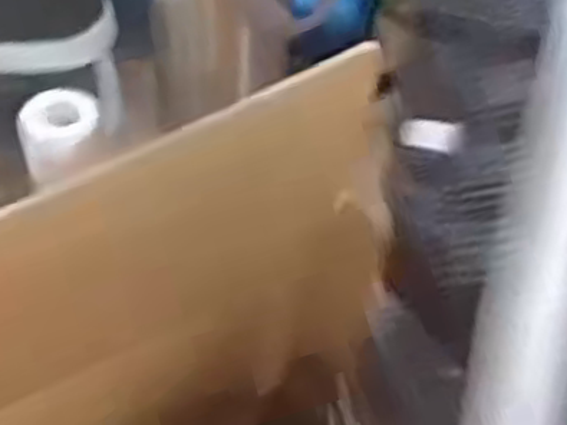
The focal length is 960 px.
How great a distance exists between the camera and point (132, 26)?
0.715 m

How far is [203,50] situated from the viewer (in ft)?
2.145

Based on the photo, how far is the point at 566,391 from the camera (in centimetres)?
20.2

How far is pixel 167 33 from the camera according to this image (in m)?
0.650

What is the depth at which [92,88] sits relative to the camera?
27.13 inches

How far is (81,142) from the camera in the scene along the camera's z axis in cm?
57.5

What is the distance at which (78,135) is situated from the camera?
22.76 inches

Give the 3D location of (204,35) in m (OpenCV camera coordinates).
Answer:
(-0.054, -0.120, 0.643)

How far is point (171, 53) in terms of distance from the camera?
661 millimetres

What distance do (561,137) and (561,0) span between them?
26 millimetres

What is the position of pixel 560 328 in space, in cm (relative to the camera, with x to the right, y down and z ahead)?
(5.7, 2.4, 19.8)

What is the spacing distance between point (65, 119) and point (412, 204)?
0.392m

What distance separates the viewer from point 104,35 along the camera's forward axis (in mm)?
668

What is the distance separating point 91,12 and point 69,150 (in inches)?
4.89

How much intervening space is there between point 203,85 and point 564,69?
0.511 metres

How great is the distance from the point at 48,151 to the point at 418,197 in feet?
1.228

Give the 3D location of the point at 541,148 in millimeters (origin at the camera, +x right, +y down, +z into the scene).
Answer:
(50, -12, 184)
